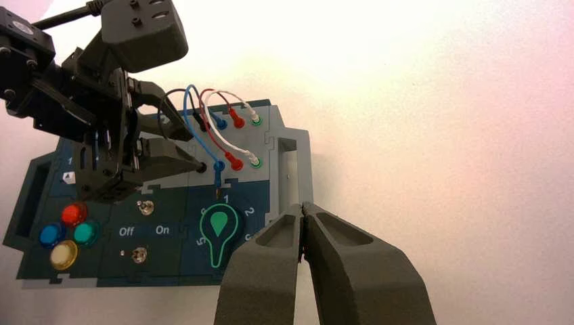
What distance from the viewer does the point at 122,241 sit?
1.095 ft

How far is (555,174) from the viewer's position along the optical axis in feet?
1.17

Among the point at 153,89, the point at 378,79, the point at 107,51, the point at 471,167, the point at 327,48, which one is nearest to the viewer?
the point at 107,51

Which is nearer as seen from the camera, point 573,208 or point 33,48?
point 33,48

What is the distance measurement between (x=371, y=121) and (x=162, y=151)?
0.30 meters

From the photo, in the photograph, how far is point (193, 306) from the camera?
37.6 cm

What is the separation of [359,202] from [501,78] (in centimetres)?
28.1

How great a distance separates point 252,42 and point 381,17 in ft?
0.76

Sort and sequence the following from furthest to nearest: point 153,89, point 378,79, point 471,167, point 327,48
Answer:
point 327,48 > point 378,79 > point 471,167 > point 153,89

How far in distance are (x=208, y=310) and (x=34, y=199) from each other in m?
0.28

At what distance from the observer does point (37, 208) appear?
1.269ft

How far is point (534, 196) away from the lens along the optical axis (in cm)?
35.2

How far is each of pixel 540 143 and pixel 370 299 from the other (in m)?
0.44

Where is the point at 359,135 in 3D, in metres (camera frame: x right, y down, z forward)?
(0.108, -0.037, 0.423)

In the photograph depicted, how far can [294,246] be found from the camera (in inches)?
3.46

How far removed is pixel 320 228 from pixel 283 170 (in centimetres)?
25.0

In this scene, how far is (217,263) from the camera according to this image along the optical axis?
28.4 cm

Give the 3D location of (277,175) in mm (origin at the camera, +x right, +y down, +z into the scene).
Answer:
(-9, 16, 329)

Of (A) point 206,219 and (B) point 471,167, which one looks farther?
(B) point 471,167

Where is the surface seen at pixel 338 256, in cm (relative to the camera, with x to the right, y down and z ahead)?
(1.5, 2.7, 8.1)

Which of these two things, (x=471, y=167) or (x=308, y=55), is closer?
(x=471, y=167)

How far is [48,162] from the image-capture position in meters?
0.40

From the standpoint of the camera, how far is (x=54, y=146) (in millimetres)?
522
